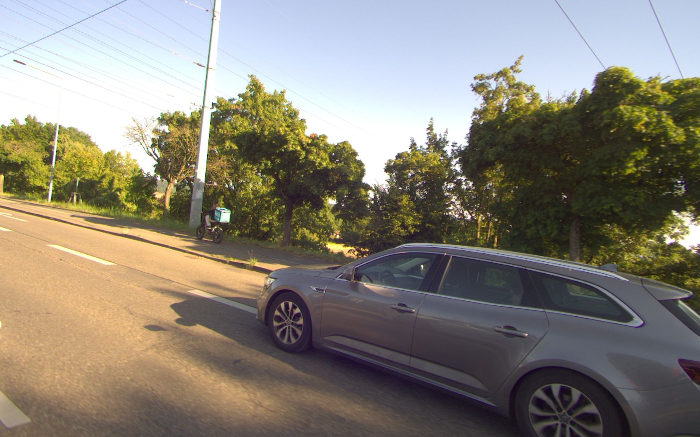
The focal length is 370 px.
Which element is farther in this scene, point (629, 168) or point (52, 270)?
point (629, 168)

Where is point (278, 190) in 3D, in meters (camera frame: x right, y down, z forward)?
(-2.98, -1.11, 15.57)

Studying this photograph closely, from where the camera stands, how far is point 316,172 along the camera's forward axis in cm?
1400

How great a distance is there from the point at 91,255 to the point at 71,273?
2539 millimetres

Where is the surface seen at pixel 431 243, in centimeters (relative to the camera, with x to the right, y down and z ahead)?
(366, 106, 1672)

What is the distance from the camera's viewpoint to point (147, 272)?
26.0ft

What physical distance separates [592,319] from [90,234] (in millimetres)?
15251

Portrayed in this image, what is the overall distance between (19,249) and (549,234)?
1290 centimetres

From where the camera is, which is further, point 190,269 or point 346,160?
point 346,160

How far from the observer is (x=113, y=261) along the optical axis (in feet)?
28.0

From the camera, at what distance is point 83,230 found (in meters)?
14.5

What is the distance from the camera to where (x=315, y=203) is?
618 inches

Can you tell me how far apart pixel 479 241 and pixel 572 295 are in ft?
34.3

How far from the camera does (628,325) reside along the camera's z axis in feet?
8.74

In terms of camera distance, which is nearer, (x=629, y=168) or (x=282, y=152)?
(x=629, y=168)

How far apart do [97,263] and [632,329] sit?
927 centimetres

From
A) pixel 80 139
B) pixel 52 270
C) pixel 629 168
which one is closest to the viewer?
pixel 52 270

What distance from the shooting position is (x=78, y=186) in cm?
3051

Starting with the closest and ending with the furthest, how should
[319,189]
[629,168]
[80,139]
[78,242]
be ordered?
1. [629,168]
2. [78,242]
3. [319,189]
4. [80,139]

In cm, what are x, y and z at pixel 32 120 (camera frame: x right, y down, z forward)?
(-5721, -1705, 6753)

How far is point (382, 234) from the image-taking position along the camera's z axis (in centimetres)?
1900

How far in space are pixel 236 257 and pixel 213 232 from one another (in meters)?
3.68

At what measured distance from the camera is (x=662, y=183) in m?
8.86
